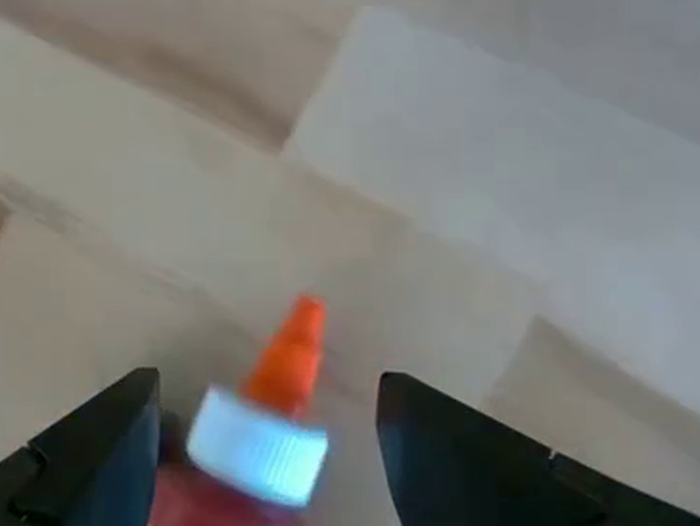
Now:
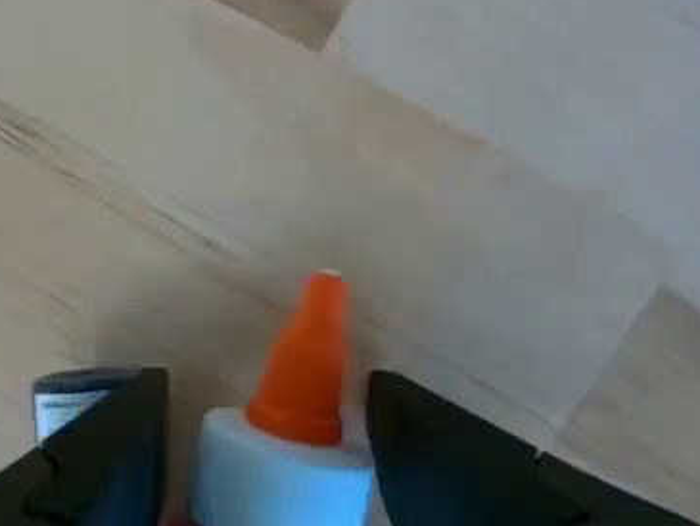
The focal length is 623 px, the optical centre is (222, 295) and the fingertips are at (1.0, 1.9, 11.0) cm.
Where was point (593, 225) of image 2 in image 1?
[483, 273]
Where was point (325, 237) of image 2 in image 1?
[288, 288]
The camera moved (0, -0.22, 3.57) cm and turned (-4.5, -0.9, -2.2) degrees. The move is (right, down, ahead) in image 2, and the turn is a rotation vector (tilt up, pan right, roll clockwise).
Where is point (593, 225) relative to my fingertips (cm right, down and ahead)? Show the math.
In image 1: (483, 273)
Lens distortion: small
Corrected for the turn = (483, 273) rotated by (4.5, 0.9, 2.2) degrees = (498, 234)
Disparity in x = 498 - 593 = -95 px
Pixels from centre = 498 - 222 = 276 px
Depth = (focal length * move right - pixels from centre * move ahead) / disparity = (623 * 0 - 276 * 3.57) / (-95) = (0 - 985.32) / (-95) = -985.32 / (-95) = 10.4 cm
Right of the camera = (x - centre x) * depth / focal length = (593 - 222) * 10.4 / 623 = 6.2 cm
Down from the camera = (y - centre y) * depth / focal length = (225 - 295) * 10.4 / 623 = -1.2 cm
Offset = (right, down, depth) - fingertips = (6.2, -1.2, 10.4) - (1.0, 1.9, 11.0) = (5.2, -3.1, -0.6) cm
If I closed now, would that point be between the fingertips? no
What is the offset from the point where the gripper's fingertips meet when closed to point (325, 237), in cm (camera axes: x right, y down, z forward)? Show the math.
In image 1: (288, 288)
Lens distortion: small
Corrected for the turn = (288, 288) rotated by (4.5, 0.9, 2.2) degrees = (299, 242)
Disparity in x = 299 - 325 = -26 px
Pixels from centre = 299 - 222 = 77 px
Depth = (focal length * move right - pixels from centre * move ahead) / disparity = (623 * 0 - 77 * 3.57) / (-26) = (0 - 274.89) / (-26) = -274.89 / (-26) = 10.6 cm
Right of the camera = (x - centre x) * depth / focal length = (325 - 222) * 10.6 / 623 = 1.8 cm
Down from the camera = (y - centre y) * depth / focal length = (237 - 295) * 10.6 / 623 = -1.0 cm
Offset = (right, down, depth) - fingertips = (1.8, -1.0, 10.6) - (1.0, 1.9, 11.0) = (0.8, -2.9, -0.4) cm
If I closed now, would that point be between the fingertips? no
